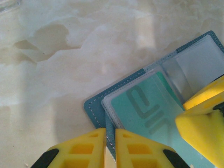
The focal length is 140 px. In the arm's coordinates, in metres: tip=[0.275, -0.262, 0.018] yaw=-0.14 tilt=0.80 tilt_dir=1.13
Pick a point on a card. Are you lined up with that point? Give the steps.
Card: at (140, 109)
Where the gripper would land, going straight down: (110, 135)
Error right in the picture ≈ 0.021 m
Error up in the picture ≈ 0.019 m
Picture right, in the arm's axes = (cos(yaw), sin(yaw)) = (cos(-0.14), sin(-0.14)) = (0.990, -0.140)
Picture up, in the arm's axes = (-sin(yaw), cos(yaw)) = (0.140, 0.990)
Move = error right × picture right + error up × picture up = 0.021 × (0.990, -0.140) + 0.019 × (0.140, 0.990) = (0.023, 0.016) m
Target = tip + move = (0.275, -0.262) + (0.023, 0.016) = (0.298, -0.246) m
Length of the move = √(0.023² + 0.016²) = 0.028 m
Lined up (within 0.02 m)? 0.028 ≥ 0.02, so no
